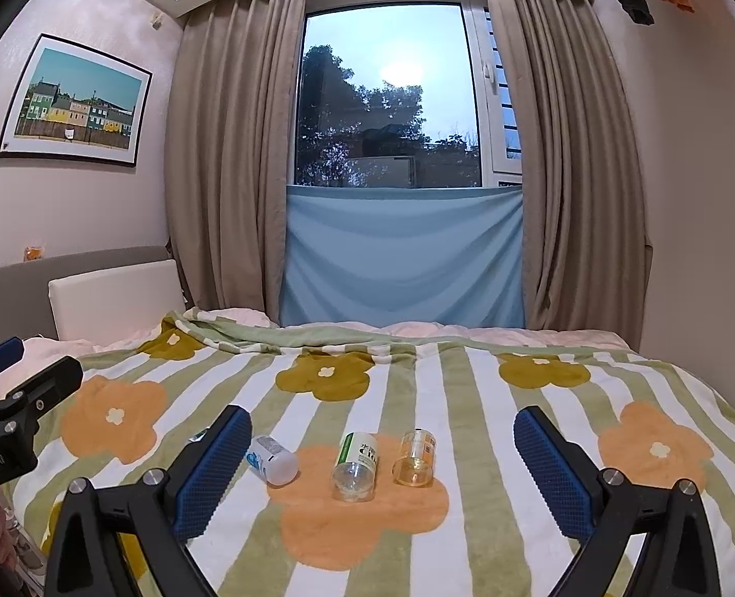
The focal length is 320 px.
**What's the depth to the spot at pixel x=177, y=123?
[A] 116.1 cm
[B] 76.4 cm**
[A] 116.1 cm

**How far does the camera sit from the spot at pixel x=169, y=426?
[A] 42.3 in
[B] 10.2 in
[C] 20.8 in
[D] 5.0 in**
[C] 20.8 in

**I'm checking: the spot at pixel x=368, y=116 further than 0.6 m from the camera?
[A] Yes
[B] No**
[A] Yes

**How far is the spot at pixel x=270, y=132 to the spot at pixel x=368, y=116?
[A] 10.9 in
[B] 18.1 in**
[B] 18.1 in

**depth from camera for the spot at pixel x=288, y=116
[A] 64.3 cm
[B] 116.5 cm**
[B] 116.5 cm

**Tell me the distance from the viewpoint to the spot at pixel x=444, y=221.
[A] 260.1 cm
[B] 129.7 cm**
[B] 129.7 cm

